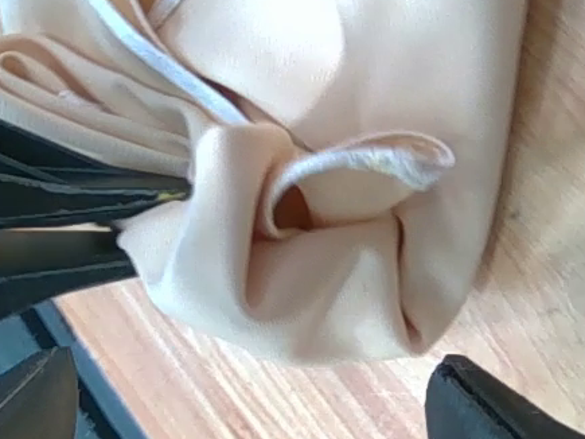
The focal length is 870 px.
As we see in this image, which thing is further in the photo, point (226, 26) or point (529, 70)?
point (226, 26)

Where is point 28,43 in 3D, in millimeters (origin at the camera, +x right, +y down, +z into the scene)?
(-76, -50, 247)

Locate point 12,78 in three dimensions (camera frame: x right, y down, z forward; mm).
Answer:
(-79, -39, 243)

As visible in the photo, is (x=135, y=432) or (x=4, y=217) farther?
(x=135, y=432)

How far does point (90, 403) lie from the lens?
0.380 meters

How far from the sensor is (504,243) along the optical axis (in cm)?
17.4

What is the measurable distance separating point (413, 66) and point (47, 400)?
95mm

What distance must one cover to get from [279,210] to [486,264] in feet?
0.144

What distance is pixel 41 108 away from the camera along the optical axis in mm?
238

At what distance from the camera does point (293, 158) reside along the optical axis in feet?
0.591

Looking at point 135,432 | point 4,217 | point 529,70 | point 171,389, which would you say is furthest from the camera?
point 135,432

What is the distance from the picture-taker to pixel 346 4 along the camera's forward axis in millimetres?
185

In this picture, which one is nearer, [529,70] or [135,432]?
[529,70]

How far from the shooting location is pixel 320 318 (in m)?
0.177

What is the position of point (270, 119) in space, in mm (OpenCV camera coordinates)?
(-6, -24, 214)

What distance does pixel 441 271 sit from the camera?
179 mm

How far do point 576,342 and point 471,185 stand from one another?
1.42 inches

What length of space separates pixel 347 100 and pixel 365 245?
0.034 metres

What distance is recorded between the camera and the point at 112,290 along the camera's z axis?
12.53 inches

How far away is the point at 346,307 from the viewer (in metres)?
0.178

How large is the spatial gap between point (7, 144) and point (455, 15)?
0.133 m

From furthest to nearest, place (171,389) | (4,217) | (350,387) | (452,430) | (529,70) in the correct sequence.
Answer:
(171,389) > (350,387) > (4,217) > (529,70) > (452,430)

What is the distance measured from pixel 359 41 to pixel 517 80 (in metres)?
0.037
